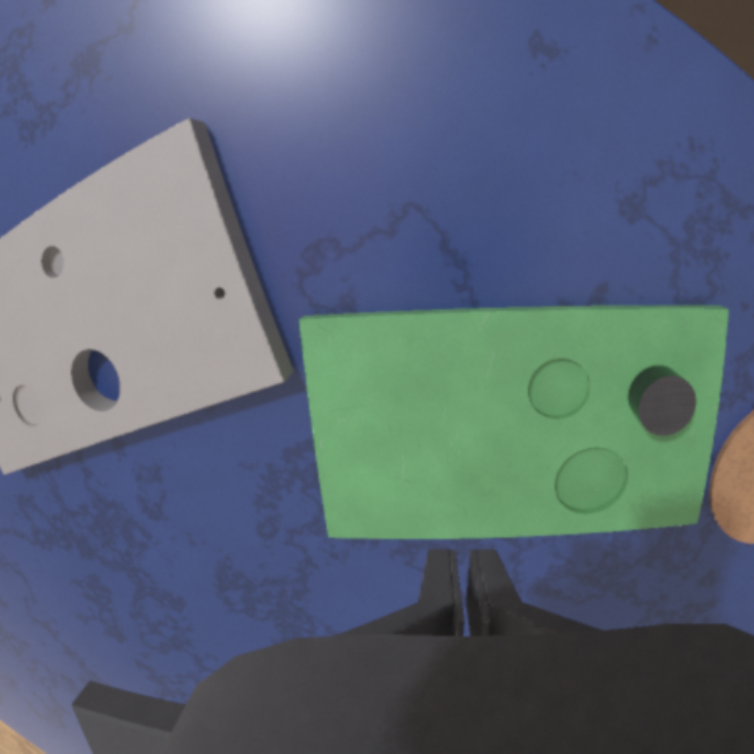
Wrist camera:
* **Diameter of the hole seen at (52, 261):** 16 millimeters
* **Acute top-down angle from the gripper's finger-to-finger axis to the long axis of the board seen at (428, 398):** 5°
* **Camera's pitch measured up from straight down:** 20°
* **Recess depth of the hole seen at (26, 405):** 3 millimeters
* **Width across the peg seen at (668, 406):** 27 millimeters
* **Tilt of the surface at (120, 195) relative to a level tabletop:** 0°
